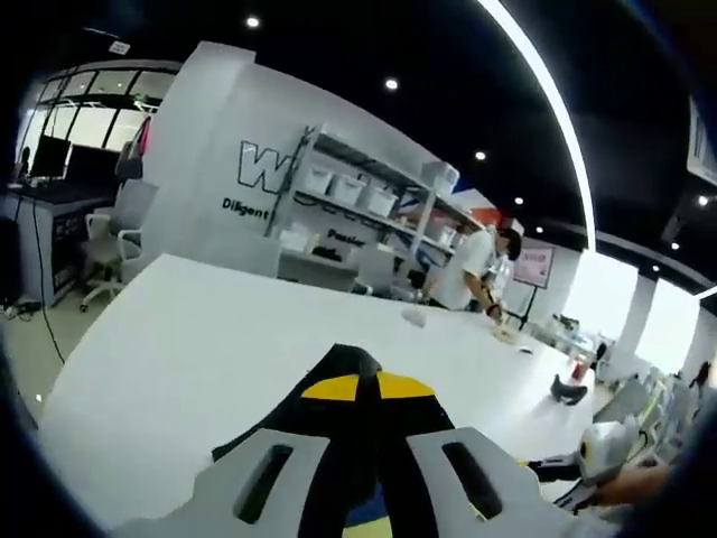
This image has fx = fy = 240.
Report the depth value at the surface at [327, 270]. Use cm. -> 228.5 cm
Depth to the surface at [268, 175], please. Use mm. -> 2263 mm
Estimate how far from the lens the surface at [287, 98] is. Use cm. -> 206.2 cm
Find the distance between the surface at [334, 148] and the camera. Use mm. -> 2237 mm
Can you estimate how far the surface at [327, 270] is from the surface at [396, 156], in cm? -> 189.0 cm
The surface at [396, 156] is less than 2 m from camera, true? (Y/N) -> N
